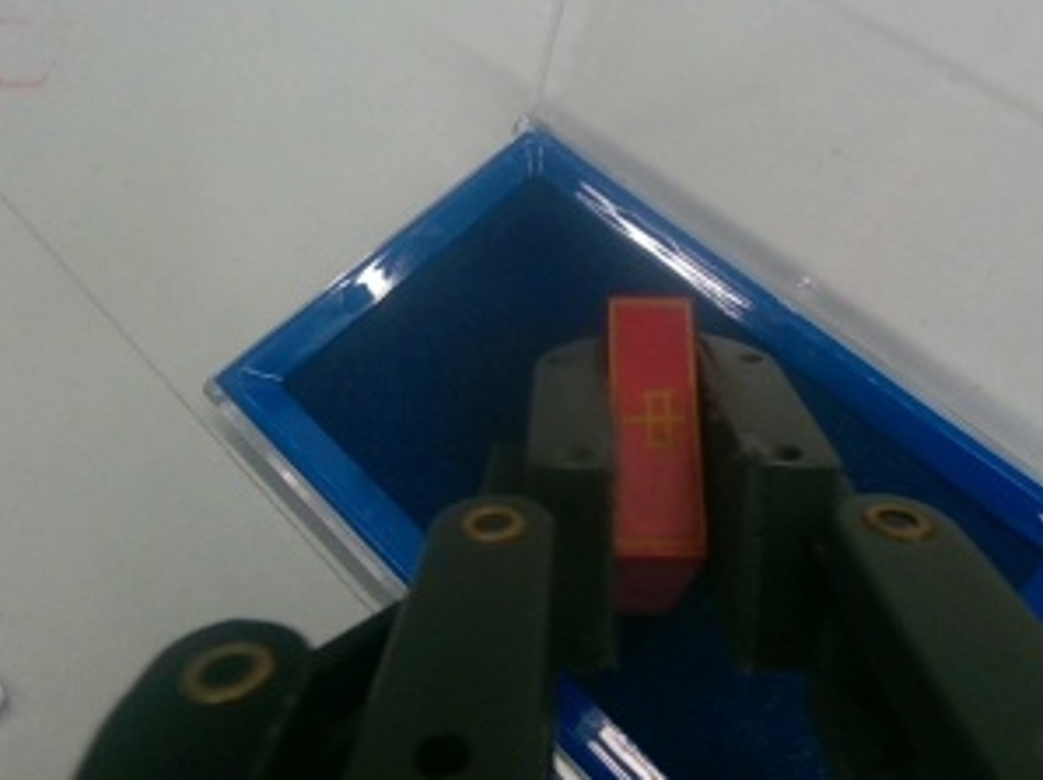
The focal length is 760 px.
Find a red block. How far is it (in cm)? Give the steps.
Pixel: (649, 330)
Endpoints: (655, 298), (660, 609)
Span in pixels = sqrt((660 - 655)^2 + (609 - 298)^2) = 311 px
Physical span ≈ 4.5 cm
Distance from the camera = focal length * physical span / span in pixels = 760 * 4.5 / 311 = 11.0 cm
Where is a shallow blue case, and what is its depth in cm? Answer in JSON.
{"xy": [376, 393], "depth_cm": 13.6}
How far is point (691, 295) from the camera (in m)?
0.145
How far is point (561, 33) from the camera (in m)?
0.200
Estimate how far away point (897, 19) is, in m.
0.201
